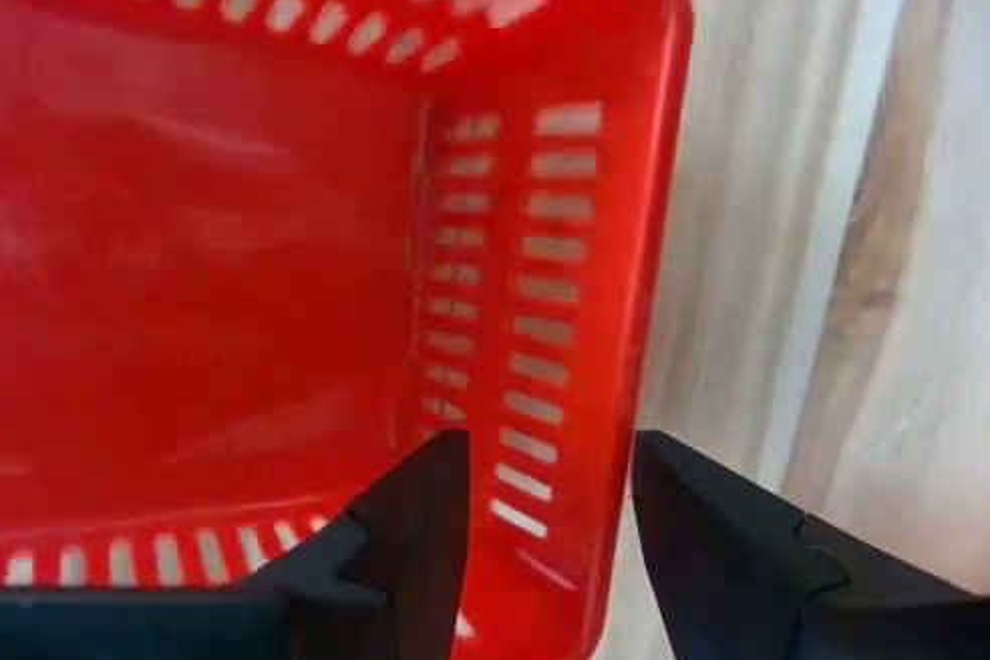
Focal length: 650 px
The gap from the gripper tips to the red basket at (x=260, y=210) is around 8 cm.
